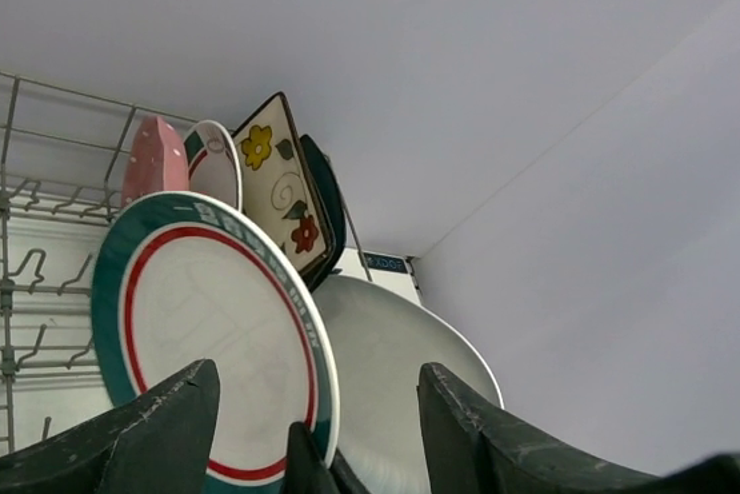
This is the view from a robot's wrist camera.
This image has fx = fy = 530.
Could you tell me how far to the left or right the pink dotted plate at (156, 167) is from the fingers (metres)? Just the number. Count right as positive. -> -0.159
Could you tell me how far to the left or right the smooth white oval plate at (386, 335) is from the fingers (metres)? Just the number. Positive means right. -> 0.056
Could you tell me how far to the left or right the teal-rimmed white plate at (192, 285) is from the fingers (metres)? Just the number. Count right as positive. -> -0.083
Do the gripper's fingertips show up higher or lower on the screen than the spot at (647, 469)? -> higher
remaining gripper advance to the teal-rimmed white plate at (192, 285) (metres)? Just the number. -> 0.133
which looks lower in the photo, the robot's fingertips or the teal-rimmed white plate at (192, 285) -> the robot's fingertips
